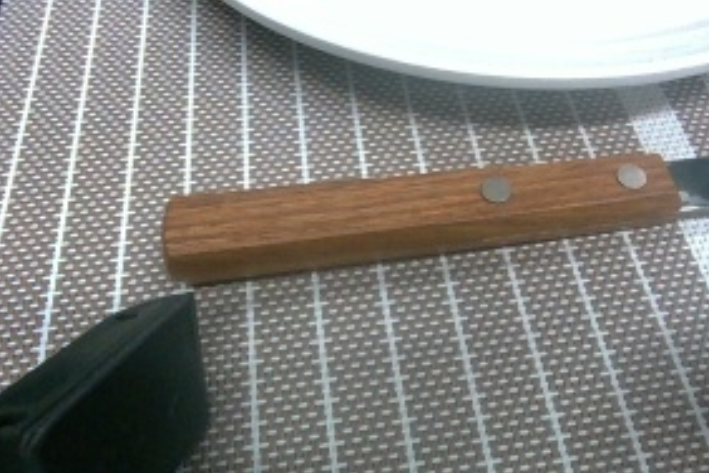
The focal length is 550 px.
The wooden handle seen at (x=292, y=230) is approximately 0.015 m in width.
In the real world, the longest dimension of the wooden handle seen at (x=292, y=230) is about 0.096 m.
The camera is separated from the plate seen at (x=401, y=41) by 0.114 m.
